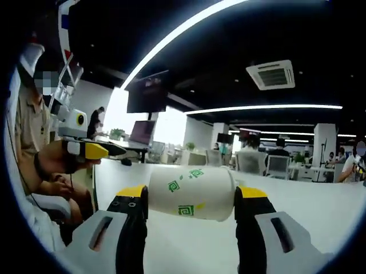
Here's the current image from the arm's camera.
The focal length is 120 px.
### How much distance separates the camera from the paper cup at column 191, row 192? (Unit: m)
That's 0.102 m.

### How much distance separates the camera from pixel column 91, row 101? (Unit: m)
That's 3.366 m.

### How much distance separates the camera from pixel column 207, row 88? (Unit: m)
That's 3.936 m.

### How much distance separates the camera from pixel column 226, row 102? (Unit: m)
That's 4.583 m.

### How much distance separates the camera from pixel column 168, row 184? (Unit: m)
That's 0.108 m.

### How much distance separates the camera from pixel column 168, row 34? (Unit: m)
That's 1.528 m.

